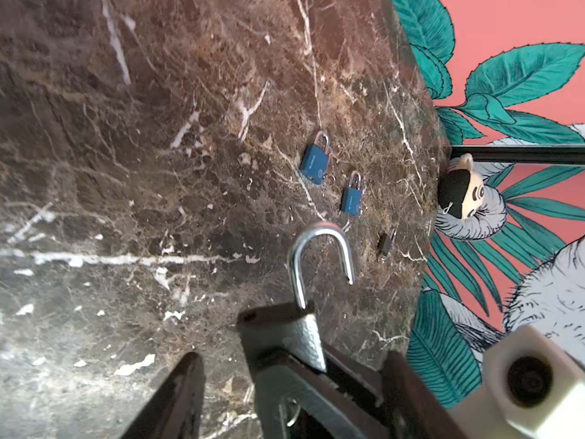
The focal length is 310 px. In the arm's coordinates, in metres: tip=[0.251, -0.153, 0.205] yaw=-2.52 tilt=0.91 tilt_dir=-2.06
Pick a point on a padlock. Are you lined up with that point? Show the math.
Padlock: at (284, 330)
Going straight down, the gripper lands at: (76, 247)
Gap right in the image ~ 0.021 m
Gap up in the image ~ -0.004 m
Image right, in the arm's axes = (cos(yaw), sin(yaw)) = (cos(-2.52), sin(-2.52)) = (-0.813, -0.582)
Image up, in the arm's axes = (-sin(yaw), cos(yaw)) = (0.582, -0.813)
Move = gap right * image right + gap up * image up = 0.021 * (-0.813, -0.582) + (-0.004) * (0.582, -0.813) = (-0.019, -0.009) m
Target = tip + move = (0.251, -0.153) + (-0.019, -0.009) = (0.232, -0.162) m
Length of the move = sqrt((-0.019)**2 + (-0.009)**2) = 0.021 m
Lined up (within 0.02 m)? 0.021 >= 0.02, so no
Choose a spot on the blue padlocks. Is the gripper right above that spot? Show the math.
Blue padlocks: at (315, 164)
Going straight down, the gripper lands at: (76, 247)
Gap right in the image ~ 0.249 m
Gap up in the image ~ 0.049 m
Image right, in the arm's axes = (cos(yaw), sin(yaw)) = (cos(-2.52), sin(-2.52)) = (-0.813, -0.582)
Image up, in the arm's axes = (-sin(yaw), cos(yaw)) = (0.582, -0.813)
Move = gap right * image right + gap up * image up = 0.249 * (-0.813, -0.582) + 0.049 * (0.582, -0.813) = (-0.174, -0.185) m
Target = tip + move = (0.251, -0.153) + (-0.174, -0.185) = (0.077, -0.338) m
Length of the move = sqrt((-0.174)**2 + (-0.185)**2) = 0.254 m
Lined up (within 0.02 m)? 0.254 >= 0.02, so no
